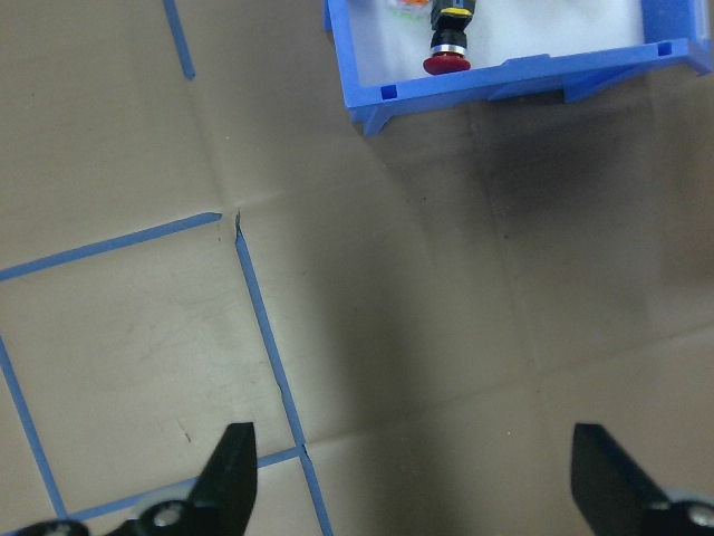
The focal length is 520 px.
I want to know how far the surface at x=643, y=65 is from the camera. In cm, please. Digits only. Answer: 37.4
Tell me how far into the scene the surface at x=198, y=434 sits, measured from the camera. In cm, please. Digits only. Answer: 49.9
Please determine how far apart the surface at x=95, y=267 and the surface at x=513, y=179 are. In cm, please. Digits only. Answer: 40.3
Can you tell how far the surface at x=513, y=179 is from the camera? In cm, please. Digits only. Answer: 49.5
